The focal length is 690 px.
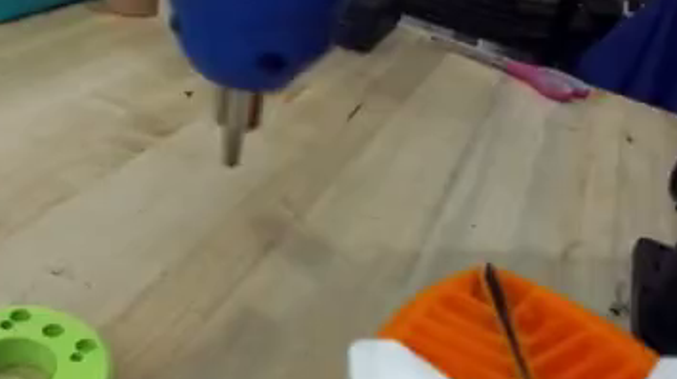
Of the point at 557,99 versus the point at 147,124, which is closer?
the point at 147,124

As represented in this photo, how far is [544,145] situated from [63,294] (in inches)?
19.43

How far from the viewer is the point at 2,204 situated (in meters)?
0.435

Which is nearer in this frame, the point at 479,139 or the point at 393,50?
the point at 479,139

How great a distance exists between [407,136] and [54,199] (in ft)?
1.064

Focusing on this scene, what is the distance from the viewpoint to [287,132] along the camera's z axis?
1.985 feet

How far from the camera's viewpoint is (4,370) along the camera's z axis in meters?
0.325

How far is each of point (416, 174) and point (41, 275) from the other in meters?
0.318

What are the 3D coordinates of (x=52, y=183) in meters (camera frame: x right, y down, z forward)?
(-0.193, -0.004, 0.466)

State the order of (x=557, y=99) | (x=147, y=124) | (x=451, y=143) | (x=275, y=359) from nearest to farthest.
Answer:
1. (x=275, y=359)
2. (x=147, y=124)
3. (x=451, y=143)
4. (x=557, y=99)

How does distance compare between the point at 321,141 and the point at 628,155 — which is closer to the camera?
the point at 321,141

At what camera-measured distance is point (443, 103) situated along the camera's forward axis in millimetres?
738

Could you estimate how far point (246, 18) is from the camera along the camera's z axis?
0.145 m

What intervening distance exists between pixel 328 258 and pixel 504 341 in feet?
1.096

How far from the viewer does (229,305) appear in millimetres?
402

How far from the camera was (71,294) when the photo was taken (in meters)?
0.381

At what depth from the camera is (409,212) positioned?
54.0 cm

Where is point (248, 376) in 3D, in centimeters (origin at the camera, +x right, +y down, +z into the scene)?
(-4.8, 9.9, 35.9)

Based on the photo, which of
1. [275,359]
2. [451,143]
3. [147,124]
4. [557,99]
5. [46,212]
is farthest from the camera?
[557,99]

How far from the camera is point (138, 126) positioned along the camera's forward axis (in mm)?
557

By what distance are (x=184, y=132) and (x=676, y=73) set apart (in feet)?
3.952

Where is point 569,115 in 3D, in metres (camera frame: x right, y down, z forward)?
(0.256, -0.081, 0.792)

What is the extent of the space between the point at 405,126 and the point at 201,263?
30.3 centimetres
